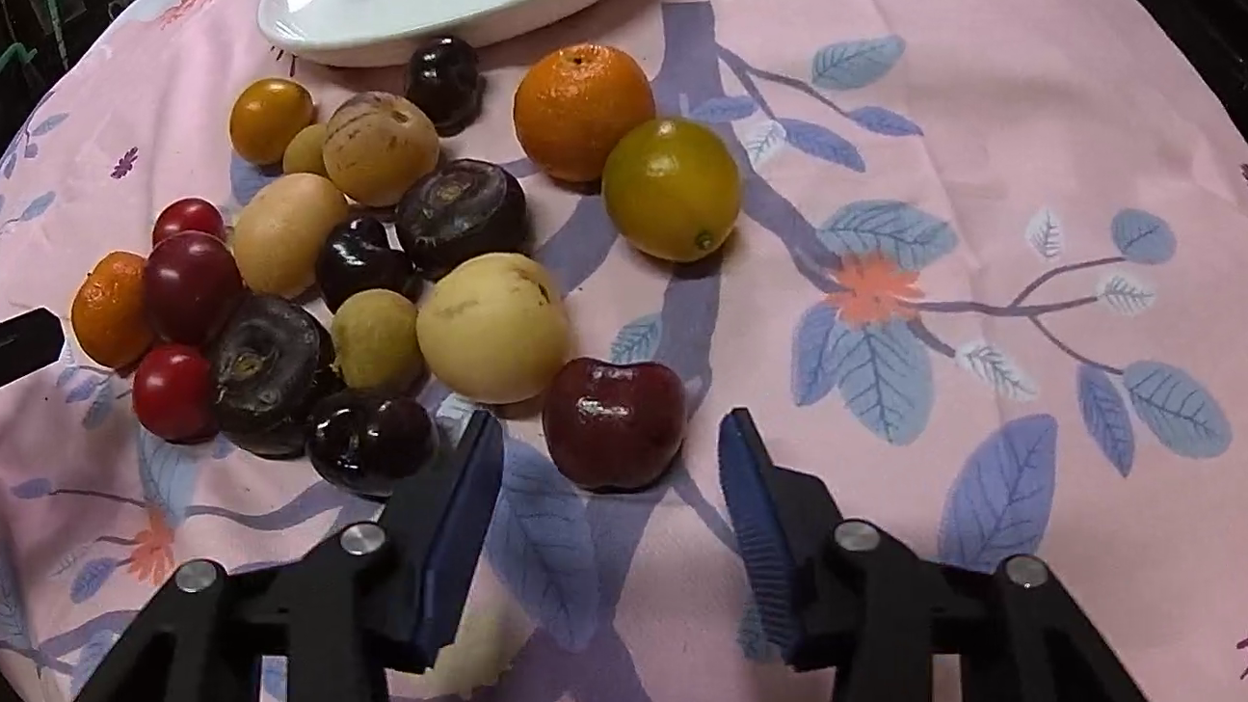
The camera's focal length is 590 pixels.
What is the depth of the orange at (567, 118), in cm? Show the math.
Actual span ≈ 4.5 cm
Edge pixels: (532, 159), (626, 54)
Span in the image = √((626 - 532)² + (159 - 54)²) = 141 px
Distance = focal length × actual span / span in the image = 590 × 4.5 / 141 = 18.8 cm
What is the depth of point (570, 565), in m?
0.122
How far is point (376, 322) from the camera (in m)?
0.145
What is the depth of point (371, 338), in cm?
14.4
